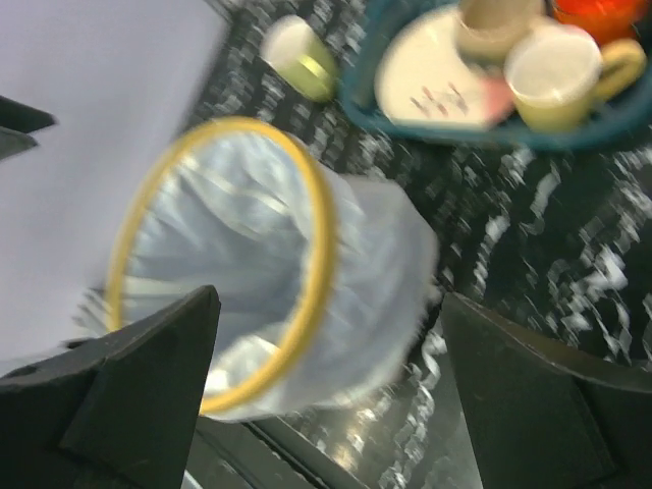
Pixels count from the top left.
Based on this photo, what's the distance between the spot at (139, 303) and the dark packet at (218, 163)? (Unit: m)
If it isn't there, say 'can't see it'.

can't see it

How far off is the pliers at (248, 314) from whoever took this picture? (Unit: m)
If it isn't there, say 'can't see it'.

can't see it

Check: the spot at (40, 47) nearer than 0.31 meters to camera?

No.

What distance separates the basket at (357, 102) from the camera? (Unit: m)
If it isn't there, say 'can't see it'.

0.563 meters.

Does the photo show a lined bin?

Yes.

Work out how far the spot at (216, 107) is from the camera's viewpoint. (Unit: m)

0.839 meters.

